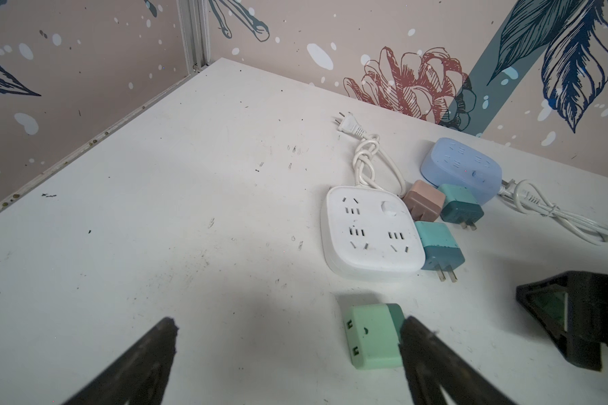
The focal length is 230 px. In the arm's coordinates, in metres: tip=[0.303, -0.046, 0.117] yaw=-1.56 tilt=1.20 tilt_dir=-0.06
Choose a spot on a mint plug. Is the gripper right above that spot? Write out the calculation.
Mint plug: at (371, 335)
Where the gripper would land: (260, 369)
Offset right in the image ≈ 0.081 m
Offset up in the image ≈ 0.017 m
Image right, in the arm's axes = (cos(yaw), sin(yaw)) = (cos(-1.56), sin(-1.56)) = (0.011, -1.000)
Image up, in the arm's axes = (-sin(yaw), cos(yaw)) = (1.000, 0.011)
Move = offset right × image right + offset up × image up = 0.081 × (0.011, -1.000) + 0.017 × (1.000, 0.011) = (0.018, -0.081) m
Target = tip + move = (0.303, -0.046) + (0.018, -0.081) = (0.321, -0.127) m
Length of the move = √(0.018² + (-0.081)²) = 0.083 m
Lined up (within 0.02 m)? 0.083 ≥ 0.02, so no
